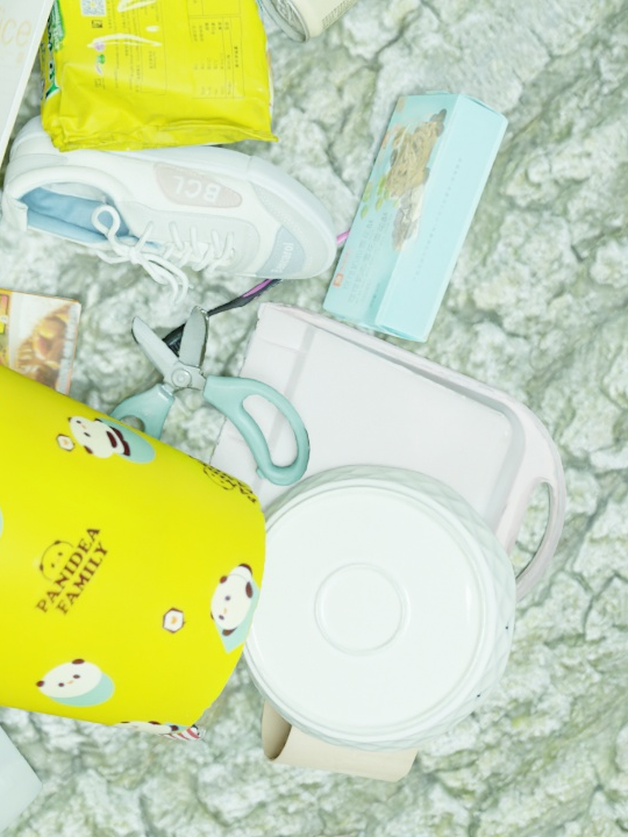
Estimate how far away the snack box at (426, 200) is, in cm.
77.9
